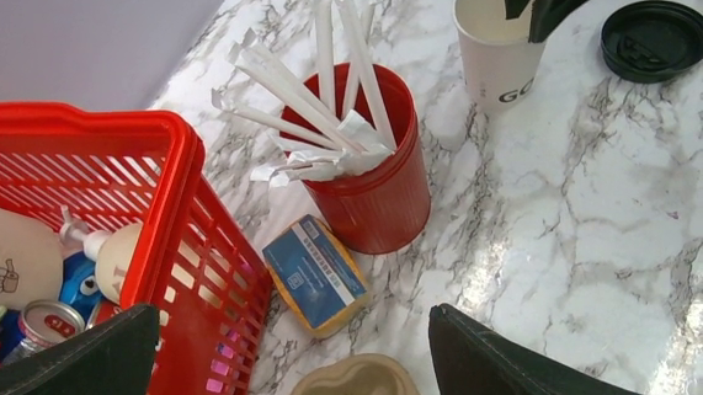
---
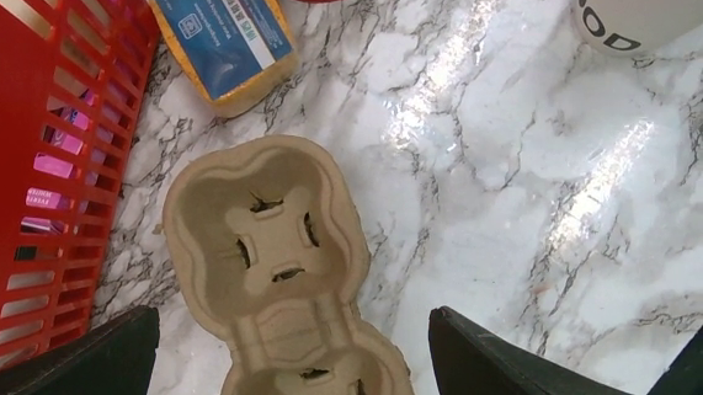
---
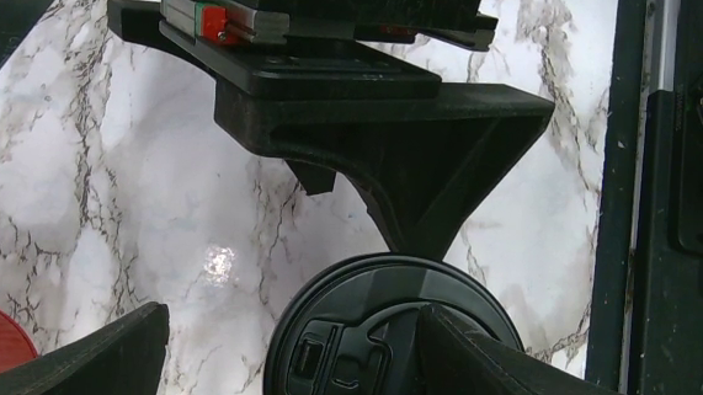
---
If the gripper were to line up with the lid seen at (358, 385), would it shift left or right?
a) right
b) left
a
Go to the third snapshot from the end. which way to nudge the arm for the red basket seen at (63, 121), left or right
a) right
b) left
b
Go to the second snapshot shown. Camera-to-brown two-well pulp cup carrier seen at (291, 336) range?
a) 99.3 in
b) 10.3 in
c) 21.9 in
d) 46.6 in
b
